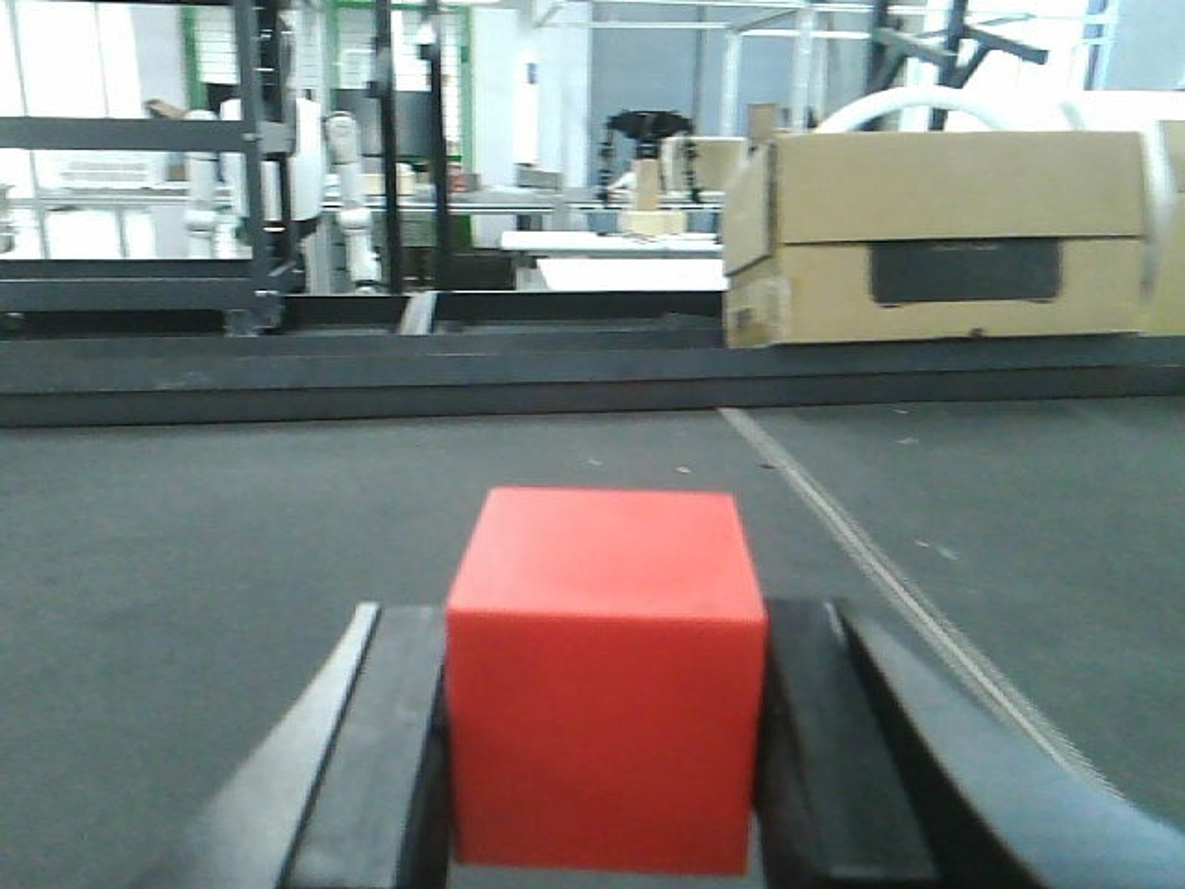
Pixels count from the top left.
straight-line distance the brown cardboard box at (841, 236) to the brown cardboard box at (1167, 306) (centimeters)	46.8
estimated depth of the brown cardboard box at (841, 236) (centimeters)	108.7
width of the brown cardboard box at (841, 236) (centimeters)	23.9
